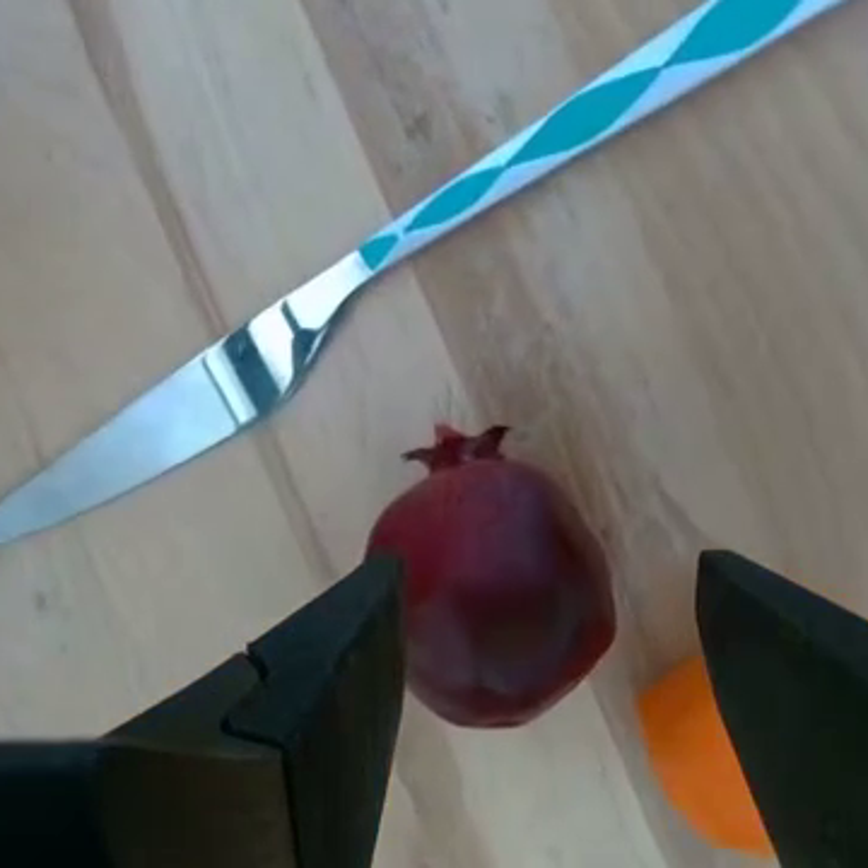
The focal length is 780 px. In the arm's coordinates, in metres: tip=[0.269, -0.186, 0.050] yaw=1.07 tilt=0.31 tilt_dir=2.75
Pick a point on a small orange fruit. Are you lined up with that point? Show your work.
Small orange fruit: at (700, 760)
Spot straight below the gripper: (542, 554)
Gap right in the picture ≈ 0.031 m
Gap up in the picture ≈ -0.044 m
Picture right, in the arm's axes = (cos(yaw), sin(yaw)) = (cos(1.07), sin(1.07)) = (0.480, 0.877)
Picture up, in the arm's axes = (-sin(yaw), cos(yaw)) = (-0.877, 0.480)
Move = gap right × picture right + gap up × picture up = 0.031 × (0.480, 0.877) + (-0.044) × (-0.877, 0.480) = (0.053, 0.006) m
Goal = tip + move = (0.269, -0.186) + (0.053, 0.006) = (0.322, -0.180) m
Distance to move = √(0.053² + 0.006²) = 0.053 m
Lined up (within 0.02 m)? 0.053 ≥ 0.02, so no
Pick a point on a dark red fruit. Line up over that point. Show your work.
Dark red fruit: at (495, 601)
Spot straight below the gripper: (542, 554)
Gap right in the picture ≈ -0.008 m
Gap up in the picture ≈ -0.008 m
Picture right, in the arm's axes = (cos(yaw), sin(yaw)) = (cos(1.07), sin(1.07)) = (0.480, 0.877)
Picture up, in the arm's axes = (-sin(yaw), cos(yaw)) = (-0.877, 0.480)
Move = gap right × picture right + gap up × picture up = -0.008 × (0.480, 0.877) + (-0.008) × (-0.877, 0.480) = (0.003, -0.011) m
Goal = tip + move = (0.269, -0.186) + (0.003, -0.011) = (0.272, -0.197) m
Distance to move = √(0.003² + (-0.011)²) = 0.011 m
Lined up before the move (within 0.02 m)? 0.011 < 0.02, so yes
